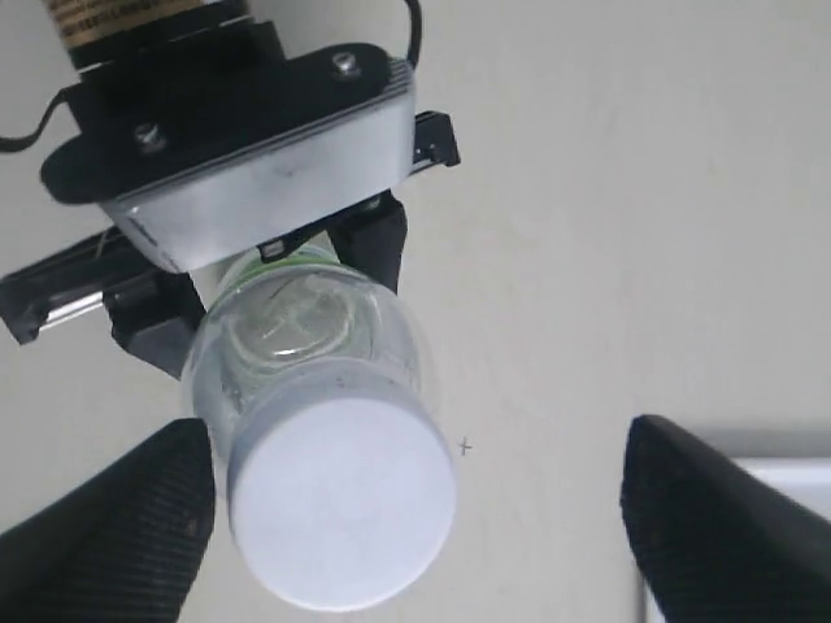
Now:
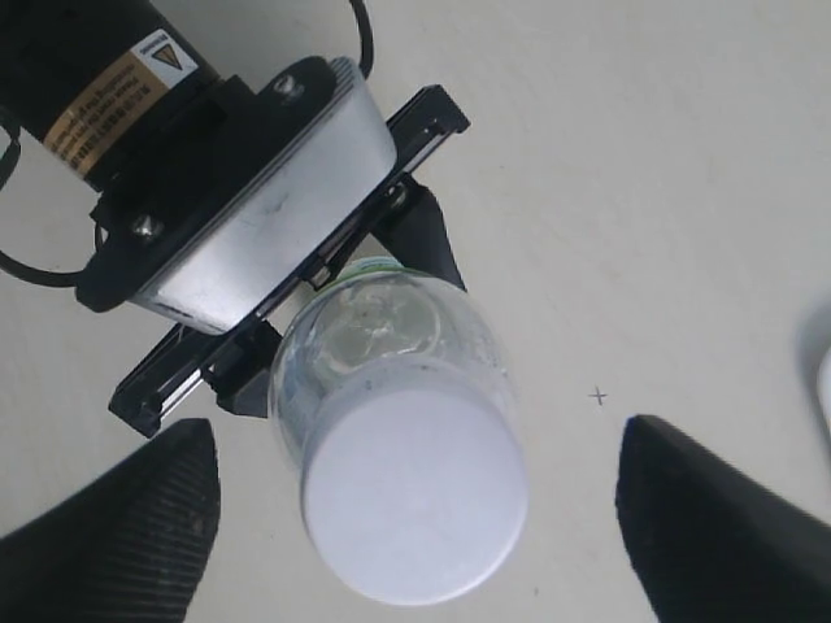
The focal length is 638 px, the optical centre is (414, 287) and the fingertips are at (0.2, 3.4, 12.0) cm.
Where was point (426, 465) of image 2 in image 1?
[366, 476]
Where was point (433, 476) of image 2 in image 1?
[368, 488]
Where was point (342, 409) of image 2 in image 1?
[300, 401]
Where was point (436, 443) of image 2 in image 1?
[382, 457]
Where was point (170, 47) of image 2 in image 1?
out of view
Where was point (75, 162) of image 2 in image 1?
[71, 31]
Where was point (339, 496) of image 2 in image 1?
[273, 486]
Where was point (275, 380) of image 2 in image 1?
[202, 343]
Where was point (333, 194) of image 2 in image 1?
[342, 181]
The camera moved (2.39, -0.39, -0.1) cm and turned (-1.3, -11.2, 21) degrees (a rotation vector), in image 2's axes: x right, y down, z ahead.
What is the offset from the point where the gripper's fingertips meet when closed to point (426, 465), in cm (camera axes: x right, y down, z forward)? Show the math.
Same point in image 1: (366, 476)
Lens distortion: small
Without the rotation = (366, 476) rotated by (1.3, 11.2, -21) degrees = (558, 445)
Shift in x = 558 − 426 = 132 px
Pixels from centre = 558 − 414 = 144 px
Depth = (focal length × move right − pixels from centre × move ahead) ÷ shift = (638 × 2.39 − 144 × (-0.1)) ÷ 132 = (1524.82 − (-14.4)) ÷ 132 = 1539.22 ÷ 132 = 11.7 cm
Right of the camera = (x − centre x) × depth ÷ focal length = (426 − 414) × 11.7 ÷ 638 = 0.2 cm
Down from the camera = (y − centre y) × depth ÷ focal length = (465 − 287) × 11.7 ÷ 638 = 3.3 cm
Offset = (right, down, depth) − fingertips = (0.2, 3.3, 11.7) − (0.2, 3.4, 12.0) = (0.0, -0.1, -0.3) cm
If I closed now, would that point be between the fingertips? yes
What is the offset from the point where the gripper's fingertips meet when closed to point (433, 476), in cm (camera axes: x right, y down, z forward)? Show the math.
Same point in image 1: (368, 488)
Lens distortion: small
Without the rotation = (368, 488) rotated by (1.3, 11.2, -21) degrees = (564, 456)
Shift in x = 564 − 433 = 131 px
Pixels from centre = 564 − 414 = 150 px
Depth = (focal length × move right − pixels from centre × move ahead) ÷ shift = (638 × 2.39 − 150 × (-0.1)) ÷ 131 = (1524.82 − (-15)) ÷ 131 = 1539.82 ÷ 131 = 11.8 cm
Right of the camera = (x − centre x) × depth ÷ focal length = (433 − 414) × 11.8 ÷ 638 = 0.4 cm
Down from the camera = (y − centre y) × depth ÷ focal length = (476 − 287) × 11.8 ÷ 638 = 3.5 cm
Offset = (right, down, depth) − fingertips = (0.4, 3.5, 11.8) − (0.2, 3.4, 12.0) = (0.2, 0.1, -0.2) cm
If I closed now, would that point be between the fingertips? yes
